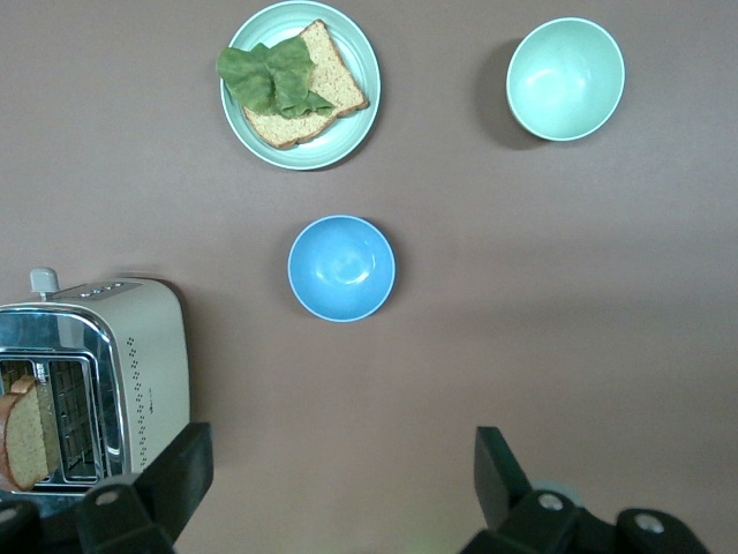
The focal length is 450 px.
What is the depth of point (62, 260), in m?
0.620
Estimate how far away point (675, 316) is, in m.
0.610
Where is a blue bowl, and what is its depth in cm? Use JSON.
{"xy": [341, 259], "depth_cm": 60.1}
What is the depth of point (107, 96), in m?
0.580
